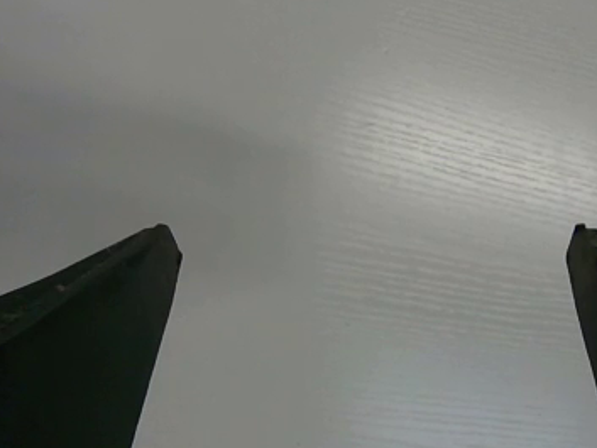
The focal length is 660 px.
**Question:** How far into the scene is the point at column 105, row 360, counting from the camera, in centimeters?
**Answer:** 12.5 cm

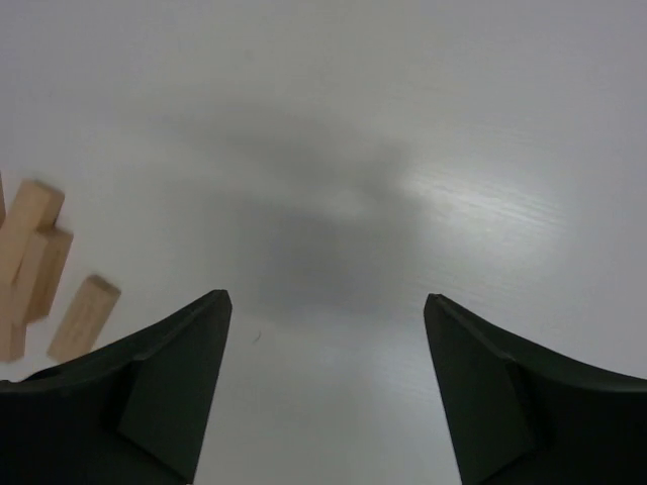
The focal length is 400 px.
**Question:** How far into the scene is the point at column 441, row 189, counting from the camera, in centimeters?
**Answer:** 26.4 cm

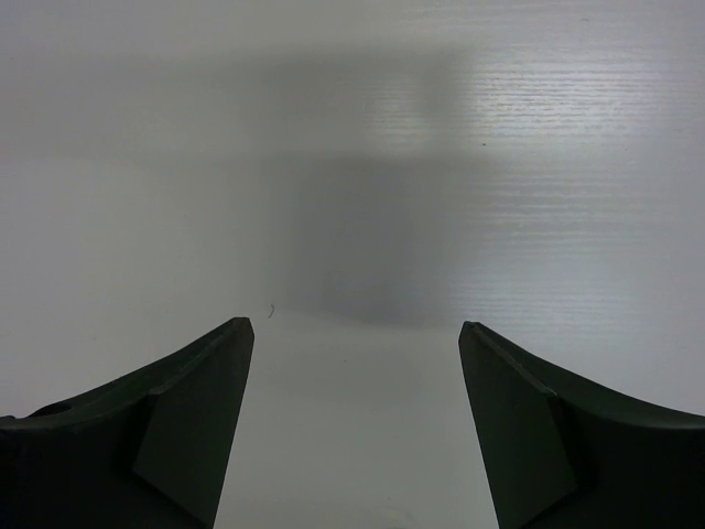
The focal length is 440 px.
**Question:** How far into the scene is the point at column 180, row 136, counting from the camera, in centimeters?
**Answer:** 24.8 cm

